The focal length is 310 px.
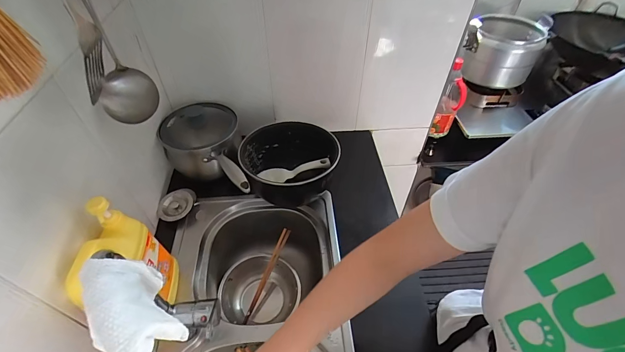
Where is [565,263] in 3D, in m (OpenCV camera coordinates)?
(0.190, 0.065, 0.230)

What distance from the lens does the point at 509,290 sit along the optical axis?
0.27 m

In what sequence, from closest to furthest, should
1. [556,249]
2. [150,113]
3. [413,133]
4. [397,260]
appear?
1. [556,249]
2. [397,260]
3. [150,113]
4. [413,133]

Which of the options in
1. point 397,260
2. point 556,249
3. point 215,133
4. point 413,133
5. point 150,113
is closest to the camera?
point 556,249

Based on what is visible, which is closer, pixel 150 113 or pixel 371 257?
pixel 371 257

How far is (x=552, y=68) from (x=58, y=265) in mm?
1662

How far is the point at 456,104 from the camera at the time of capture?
1.04m

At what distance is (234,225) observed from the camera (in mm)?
862

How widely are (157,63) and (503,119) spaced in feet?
3.78

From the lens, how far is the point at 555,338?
0.779ft

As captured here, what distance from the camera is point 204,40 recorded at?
30.42 inches

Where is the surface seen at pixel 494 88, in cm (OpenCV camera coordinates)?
(63.6, -30.6, 107.4)

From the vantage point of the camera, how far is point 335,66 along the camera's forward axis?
1156 millimetres

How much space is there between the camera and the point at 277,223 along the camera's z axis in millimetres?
887

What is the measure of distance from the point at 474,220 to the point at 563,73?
131.4 centimetres

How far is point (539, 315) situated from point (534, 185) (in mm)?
105

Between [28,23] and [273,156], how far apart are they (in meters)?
0.54

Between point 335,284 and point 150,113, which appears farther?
point 150,113

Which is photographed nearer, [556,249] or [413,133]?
[556,249]

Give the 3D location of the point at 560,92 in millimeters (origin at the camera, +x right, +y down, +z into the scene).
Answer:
(978, -328, 1213)

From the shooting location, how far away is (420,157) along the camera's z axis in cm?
108.1

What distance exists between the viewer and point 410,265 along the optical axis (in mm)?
359

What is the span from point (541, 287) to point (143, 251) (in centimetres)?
54.3
